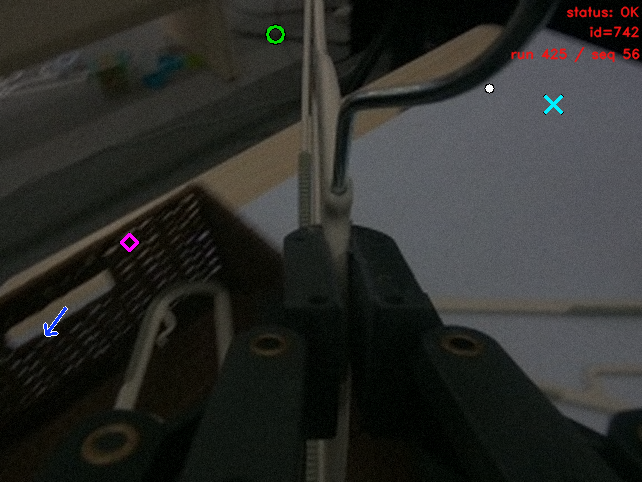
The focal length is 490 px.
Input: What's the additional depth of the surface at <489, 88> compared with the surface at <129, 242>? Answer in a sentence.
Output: Relative to the camera, the surface at <489, 88> is deeper than the surface at <129, 242> by 27.4 cm.
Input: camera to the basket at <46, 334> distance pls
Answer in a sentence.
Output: Along the camera's viewing axis, the basket at <46, 334> is 34.0 cm out.
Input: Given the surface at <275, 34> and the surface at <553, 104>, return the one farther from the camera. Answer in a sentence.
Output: Seen from the camera, of the surface at <275, 34> and the surface at <553, 104> the further one is the surface at <275, 34>.
